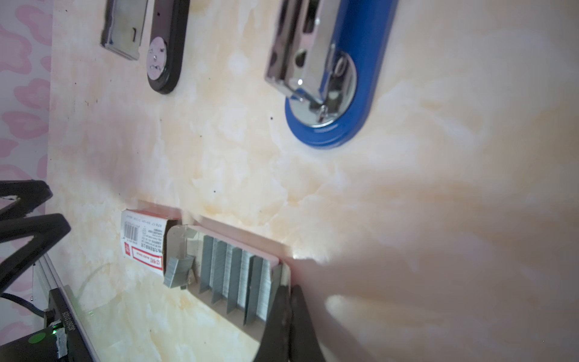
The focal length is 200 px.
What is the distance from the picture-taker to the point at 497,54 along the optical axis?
6.1cm

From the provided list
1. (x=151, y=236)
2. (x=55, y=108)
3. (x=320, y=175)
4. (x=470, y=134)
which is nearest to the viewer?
(x=470, y=134)

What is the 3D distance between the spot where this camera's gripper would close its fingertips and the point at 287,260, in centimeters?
1.5

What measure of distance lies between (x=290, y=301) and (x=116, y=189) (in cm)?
23.1

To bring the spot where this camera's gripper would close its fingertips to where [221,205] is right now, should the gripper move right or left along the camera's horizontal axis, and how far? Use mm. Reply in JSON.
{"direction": "left", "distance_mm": 40}

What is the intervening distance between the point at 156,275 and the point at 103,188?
139 mm

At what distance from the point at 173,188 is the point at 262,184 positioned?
8.8 cm

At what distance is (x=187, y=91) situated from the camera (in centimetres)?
14.6

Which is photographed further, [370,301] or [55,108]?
[55,108]

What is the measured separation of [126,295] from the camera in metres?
0.204

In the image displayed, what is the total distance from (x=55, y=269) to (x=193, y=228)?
1.481ft

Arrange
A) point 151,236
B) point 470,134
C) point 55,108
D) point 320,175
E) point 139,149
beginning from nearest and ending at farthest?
point 470,134
point 320,175
point 151,236
point 139,149
point 55,108

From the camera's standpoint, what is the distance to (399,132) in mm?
75

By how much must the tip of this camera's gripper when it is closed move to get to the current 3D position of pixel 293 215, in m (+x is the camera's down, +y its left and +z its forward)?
(-0.035, -0.004, 0.005)

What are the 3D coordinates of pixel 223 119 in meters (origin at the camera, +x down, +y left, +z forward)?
(-0.036, 0.040, 0.126)

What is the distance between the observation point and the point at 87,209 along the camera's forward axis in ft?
0.880

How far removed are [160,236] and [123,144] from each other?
122 millimetres

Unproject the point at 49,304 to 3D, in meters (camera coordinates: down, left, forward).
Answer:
(0.194, 0.405, 0.343)

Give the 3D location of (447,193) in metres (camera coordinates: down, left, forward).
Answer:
(0.004, -0.053, 0.067)

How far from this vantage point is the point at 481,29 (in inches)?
2.47

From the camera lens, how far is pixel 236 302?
11.3 cm

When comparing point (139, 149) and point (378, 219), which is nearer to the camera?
point (378, 219)

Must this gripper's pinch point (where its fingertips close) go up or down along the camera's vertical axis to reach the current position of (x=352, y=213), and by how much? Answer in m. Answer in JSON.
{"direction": "up", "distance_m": 0.038}

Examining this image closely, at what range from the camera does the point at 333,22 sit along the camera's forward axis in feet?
0.208

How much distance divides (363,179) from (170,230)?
127 mm

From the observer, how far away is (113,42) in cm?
12.5

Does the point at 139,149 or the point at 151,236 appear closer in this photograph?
the point at 151,236
